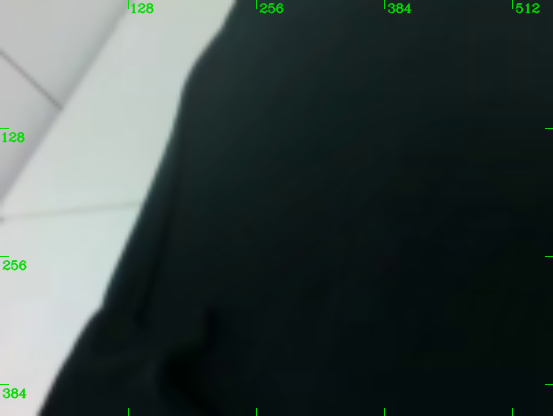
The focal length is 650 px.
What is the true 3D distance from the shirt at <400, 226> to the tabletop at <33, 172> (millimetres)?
About 552 millimeters

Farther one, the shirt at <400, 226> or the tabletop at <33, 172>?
The tabletop

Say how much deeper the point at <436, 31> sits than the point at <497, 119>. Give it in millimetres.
About 88 millimeters

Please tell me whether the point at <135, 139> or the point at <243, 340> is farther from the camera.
The point at <135, 139>

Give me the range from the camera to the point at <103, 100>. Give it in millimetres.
About 799 millimeters

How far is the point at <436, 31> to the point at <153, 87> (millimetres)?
About 359 millimeters

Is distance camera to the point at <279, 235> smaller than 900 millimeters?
Yes

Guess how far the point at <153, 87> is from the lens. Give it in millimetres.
About 732 millimeters

